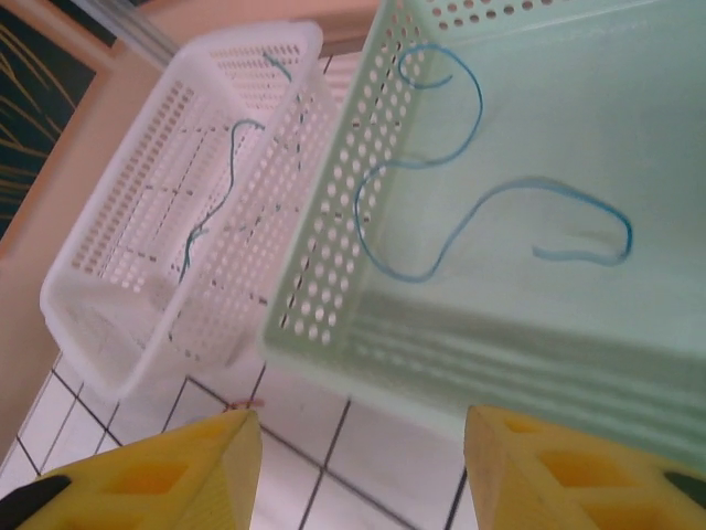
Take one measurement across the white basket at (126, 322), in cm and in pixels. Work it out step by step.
Actual size ~ 33.9 cm
Edges: (102, 392), (304, 22)
Apparent size = sqrt((304 - 102)**2 + (392 - 22)**2) = 422 px
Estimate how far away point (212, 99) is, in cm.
53.7
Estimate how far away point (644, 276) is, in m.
0.25
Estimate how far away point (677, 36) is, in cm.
28.6
